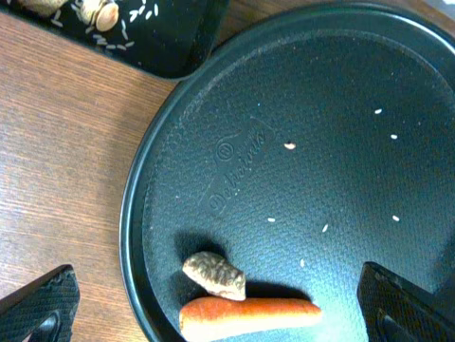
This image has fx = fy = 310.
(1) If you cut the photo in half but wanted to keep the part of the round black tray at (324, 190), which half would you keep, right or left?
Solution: right
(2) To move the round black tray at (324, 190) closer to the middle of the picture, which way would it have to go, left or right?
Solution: left
